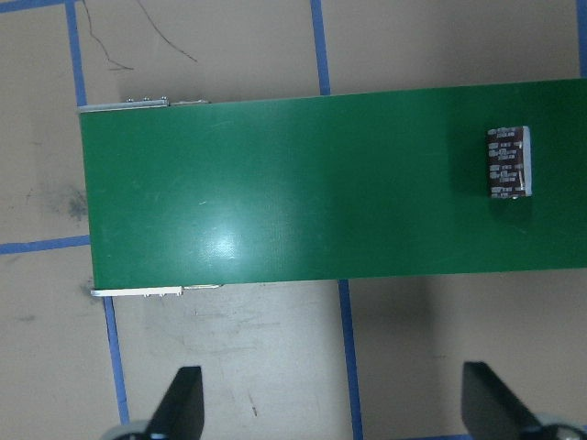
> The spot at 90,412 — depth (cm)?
44.5 centimetres
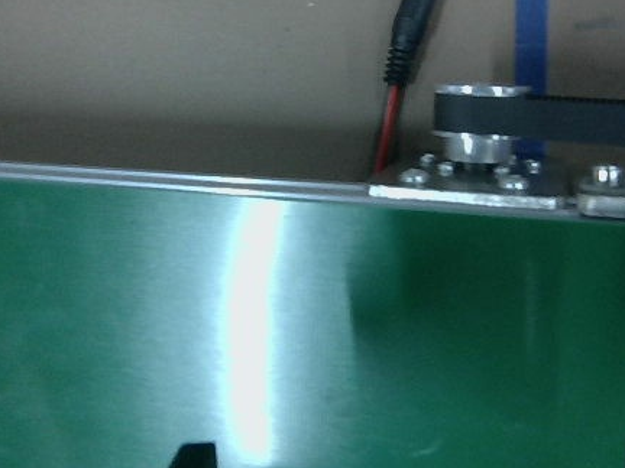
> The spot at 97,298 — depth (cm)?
19.0 centimetres
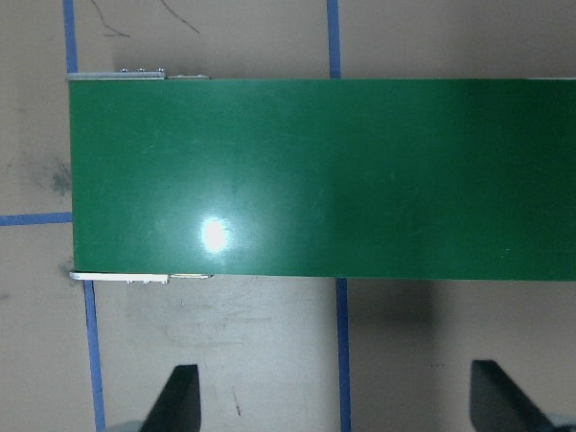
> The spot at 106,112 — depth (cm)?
34.6 centimetres
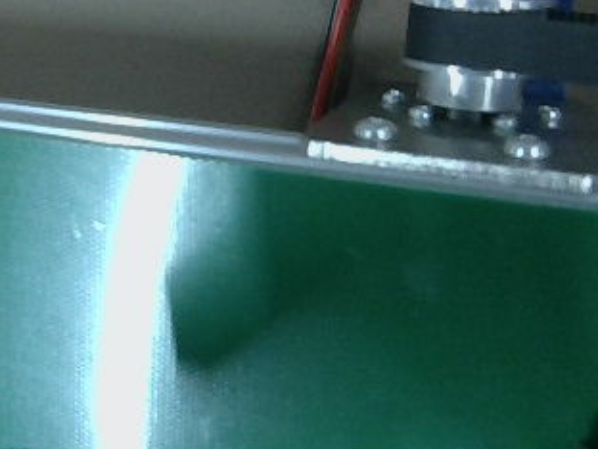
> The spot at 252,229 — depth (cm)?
15.4 centimetres
